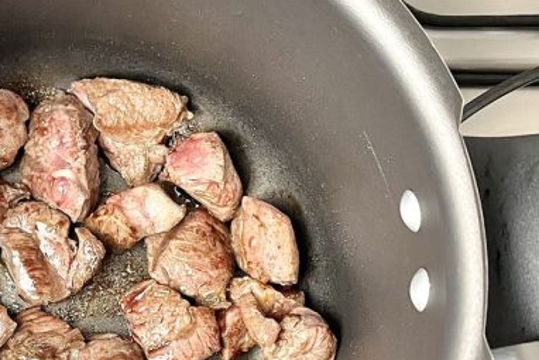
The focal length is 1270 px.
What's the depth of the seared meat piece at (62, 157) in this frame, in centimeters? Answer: 46 cm
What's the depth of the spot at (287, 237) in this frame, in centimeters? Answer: 45 cm
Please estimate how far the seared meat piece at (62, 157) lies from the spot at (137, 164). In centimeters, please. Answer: 3 cm
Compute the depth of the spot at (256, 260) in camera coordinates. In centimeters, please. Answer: 46 cm
